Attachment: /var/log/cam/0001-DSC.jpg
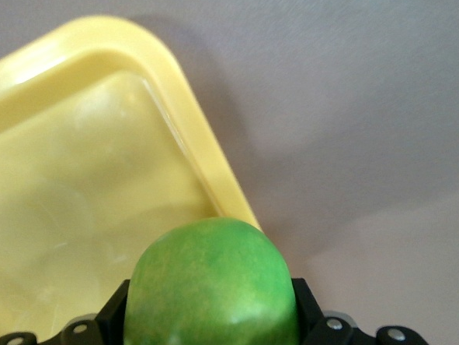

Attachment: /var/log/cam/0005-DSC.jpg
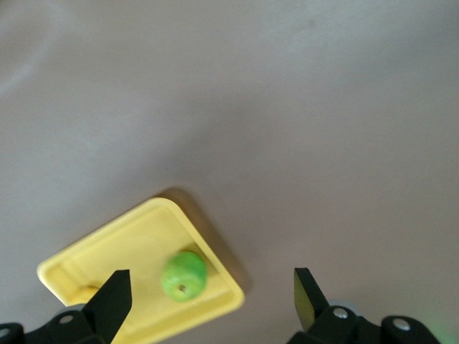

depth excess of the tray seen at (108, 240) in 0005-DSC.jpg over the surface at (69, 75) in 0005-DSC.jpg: 9.9 cm
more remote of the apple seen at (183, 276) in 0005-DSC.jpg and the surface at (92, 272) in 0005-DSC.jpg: the surface at (92, 272) in 0005-DSC.jpg
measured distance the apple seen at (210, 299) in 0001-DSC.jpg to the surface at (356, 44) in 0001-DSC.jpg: 15.2 cm
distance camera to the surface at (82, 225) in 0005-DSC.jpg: 51.7 cm
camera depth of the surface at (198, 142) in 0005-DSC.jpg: 44.3 cm
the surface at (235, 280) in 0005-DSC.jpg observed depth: 53.6 cm
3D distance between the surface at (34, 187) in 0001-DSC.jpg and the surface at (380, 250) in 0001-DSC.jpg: 24.3 cm
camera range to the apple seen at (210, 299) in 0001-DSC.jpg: 10.9 cm
